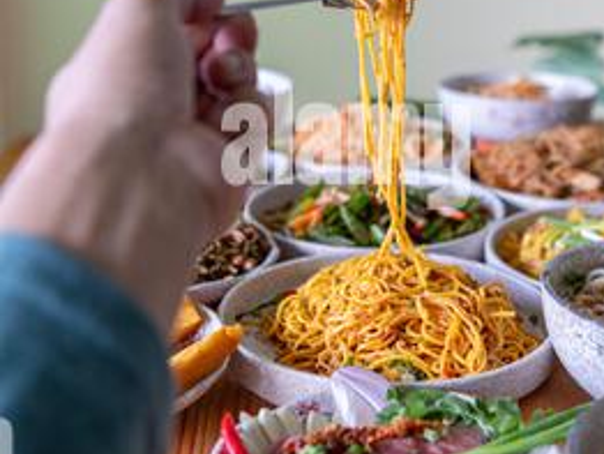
Question: Camera distance of the plate of noodles seen at x=388, y=326? (in inches) Roughly is fine. Use a full sentence.
Answer: Looking through the camera, the plate of noodles seen at x=388, y=326 is about 37 inches away.

Question: How long is the plate of noodles seen at x=388, y=326 in actual size? (in inches) Roughly is fine. Use a full sentence.
Answer: The maximum extent of the plate of noodles seen at x=388, y=326 is roughly 8 inches.

Question: How long is the bowl of greens seen at x=372, y=217 in actual size? (in inches) Roughly is fine. Use a full sentence.
Answer: The overall length of the bowl of greens seen at x=372, y=217 works out to 8 inches.

Question: Where along the depth axis is the bowl of greens seen at x=372, y=217, counting from the camera? (in inches) Roughly is fine. Use a full sentence.
Answer: From the look of it, the bowl of greens seen at x=372, y=217 is 45 inches from the camera.

